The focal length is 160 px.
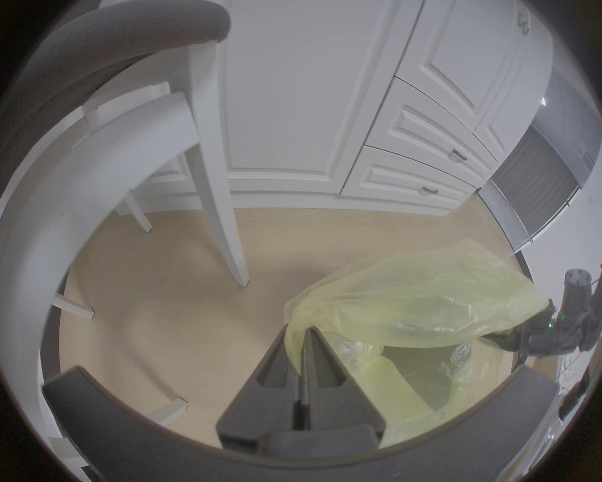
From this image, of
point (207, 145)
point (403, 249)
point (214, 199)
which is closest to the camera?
point (207, 145)

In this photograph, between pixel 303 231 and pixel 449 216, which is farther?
pixel 449 216

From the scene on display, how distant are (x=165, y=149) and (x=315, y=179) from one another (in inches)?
16.71

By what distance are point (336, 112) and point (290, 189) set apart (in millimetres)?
248

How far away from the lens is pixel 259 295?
38.1cm

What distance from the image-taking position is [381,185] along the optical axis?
512mm

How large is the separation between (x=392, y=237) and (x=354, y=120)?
1.461 ft

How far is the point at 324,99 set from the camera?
0.266 meters

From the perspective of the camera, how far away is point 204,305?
0.338m

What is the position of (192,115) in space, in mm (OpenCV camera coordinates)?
(-72, -84, 78)

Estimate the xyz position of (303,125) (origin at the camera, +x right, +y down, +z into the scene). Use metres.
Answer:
(0.006, -0.258, 0.313)

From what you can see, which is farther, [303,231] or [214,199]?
[303,231]

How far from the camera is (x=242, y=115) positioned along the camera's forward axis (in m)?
0.270

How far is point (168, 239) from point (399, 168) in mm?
752

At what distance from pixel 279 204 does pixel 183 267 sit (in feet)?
1.145

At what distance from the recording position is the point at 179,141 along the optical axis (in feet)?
0.258

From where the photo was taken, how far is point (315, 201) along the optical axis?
21.48 inches

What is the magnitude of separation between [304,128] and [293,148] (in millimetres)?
56

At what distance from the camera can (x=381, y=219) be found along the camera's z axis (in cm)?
62.9

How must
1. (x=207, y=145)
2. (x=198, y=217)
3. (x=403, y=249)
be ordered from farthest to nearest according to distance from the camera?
(x=403, y=249)
(x=198, y=217)
(x=207, y=145)

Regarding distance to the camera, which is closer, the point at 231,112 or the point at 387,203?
the point at 231,112

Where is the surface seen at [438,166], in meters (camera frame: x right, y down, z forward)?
(0.492, -0.271, 0.438)

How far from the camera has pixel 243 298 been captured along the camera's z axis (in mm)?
369
